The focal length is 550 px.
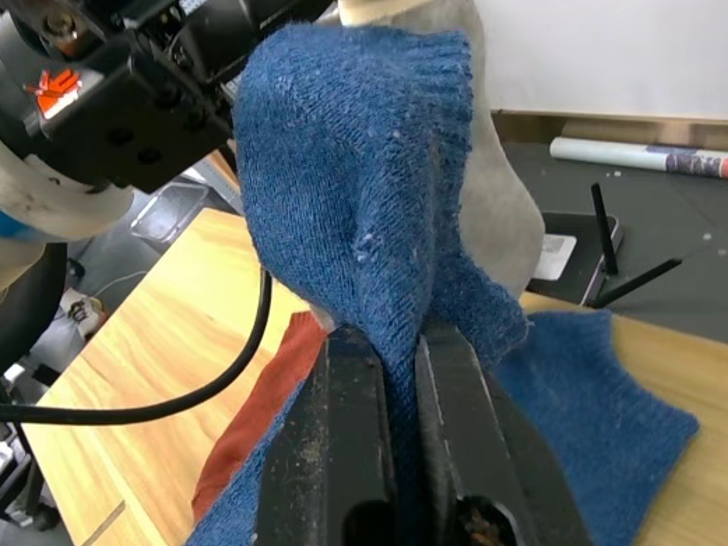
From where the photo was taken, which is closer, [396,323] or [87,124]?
[396,323]

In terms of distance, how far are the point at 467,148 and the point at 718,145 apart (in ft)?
3.977

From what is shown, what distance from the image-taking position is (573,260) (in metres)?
1.071

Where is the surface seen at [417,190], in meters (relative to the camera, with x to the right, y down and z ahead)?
(0.009, -0.014, 0.091)

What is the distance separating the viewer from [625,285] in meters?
0.994

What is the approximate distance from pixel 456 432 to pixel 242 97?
2.93 inches

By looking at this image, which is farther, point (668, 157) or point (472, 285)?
point (668, 157)

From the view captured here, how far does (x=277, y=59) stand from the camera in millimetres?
102

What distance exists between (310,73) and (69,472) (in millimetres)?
518

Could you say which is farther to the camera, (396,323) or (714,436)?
(714,436)

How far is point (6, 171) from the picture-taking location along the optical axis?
0.439 ft

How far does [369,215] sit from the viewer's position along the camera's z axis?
3.64 inches

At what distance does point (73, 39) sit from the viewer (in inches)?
4.61

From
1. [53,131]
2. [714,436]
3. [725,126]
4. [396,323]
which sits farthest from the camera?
[725,126]

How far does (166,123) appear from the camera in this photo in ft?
0.450

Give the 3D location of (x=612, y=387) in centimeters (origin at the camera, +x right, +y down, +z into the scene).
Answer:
(12.4, 5.7, 27.7)

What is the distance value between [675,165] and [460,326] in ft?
3.902

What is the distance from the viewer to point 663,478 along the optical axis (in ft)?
0.817

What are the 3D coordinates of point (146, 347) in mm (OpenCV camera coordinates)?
(-226, 77, 559)

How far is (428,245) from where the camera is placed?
9.5cm

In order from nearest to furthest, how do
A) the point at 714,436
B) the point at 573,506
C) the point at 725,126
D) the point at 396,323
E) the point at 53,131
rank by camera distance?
1. the point at 573,506
2. the point at 396,323
3. the point at 53,131
4. the point at 714,436
5. the point at 725,126

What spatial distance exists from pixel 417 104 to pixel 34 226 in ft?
0.379
